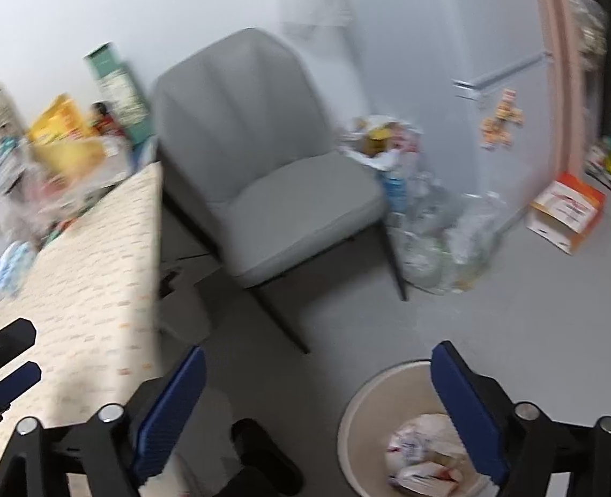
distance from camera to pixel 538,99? ~0.761 m
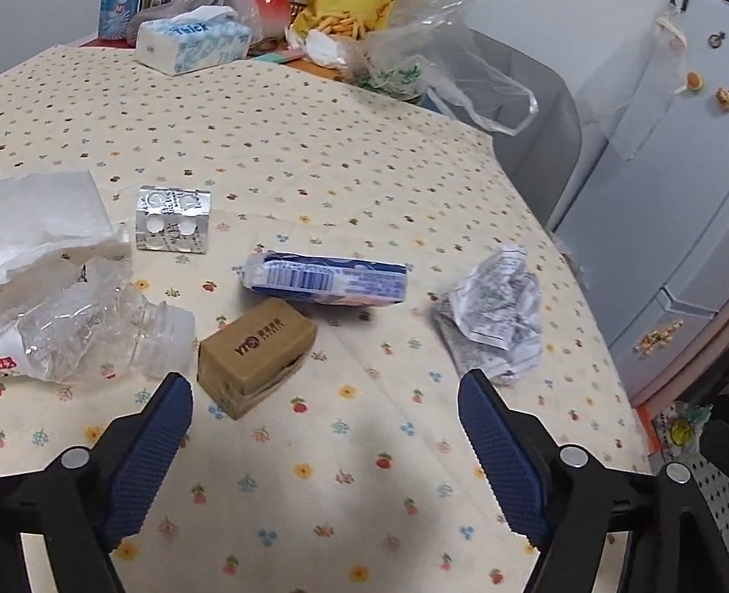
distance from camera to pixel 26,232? ~0.111 m
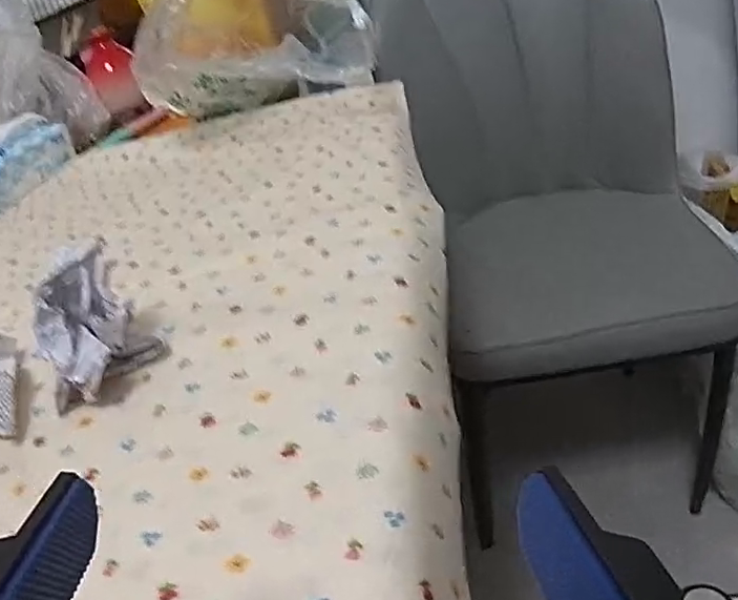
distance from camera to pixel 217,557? ~0.203 m
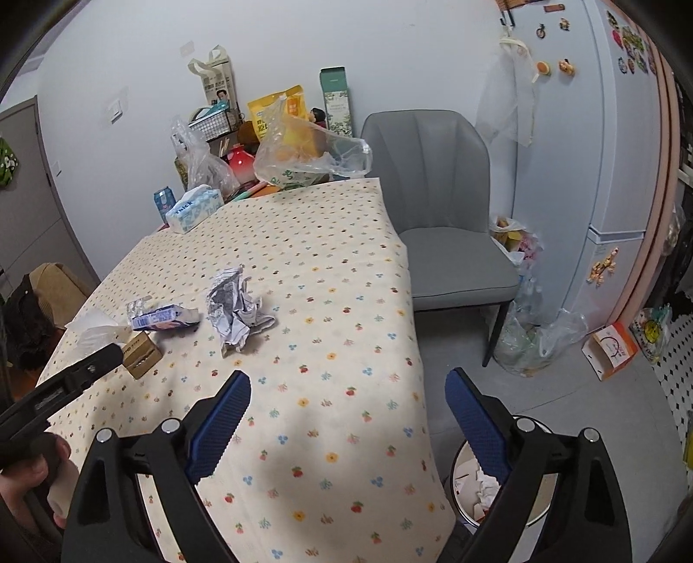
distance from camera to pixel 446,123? ~0.775 m
